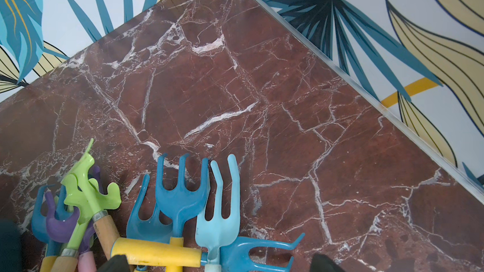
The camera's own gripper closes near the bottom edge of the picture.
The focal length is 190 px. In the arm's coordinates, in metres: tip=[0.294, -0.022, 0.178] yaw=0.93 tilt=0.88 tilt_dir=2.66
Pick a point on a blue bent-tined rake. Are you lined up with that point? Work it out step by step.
Blue bent-tined rake: at (254, 268)
Going straight down, the gripper lands at: (241, 252)
Gap right in the picture ≈ 0.013 m
Gap up in the picture ≈ -0.015 m
Picture right, in the arm's axes = (cos(yaw), sin(yaw)) = (cos(0.93), sin(0.93)) = (0.598, 0.802)
Picture up, in the arm's axes = (-sin(yaw), cos(yaw)) = (-0.802, 0.598)
Move = gap right × picture right + gap up × picture up = 0.013 × (0.598, 0.802) + (-0.015) × (-0.802, 0.598) = (0.020, 0.001) m
Target = tip + move = (0.294, -0.022) + (0.020, 0.001) = (0.314, -0.021) m
Length of the move = √(0.020² + 0.001²) = 0.02002 m
Lined up (within 0.02 m)? 0.02002 ≥ 0.02, so no
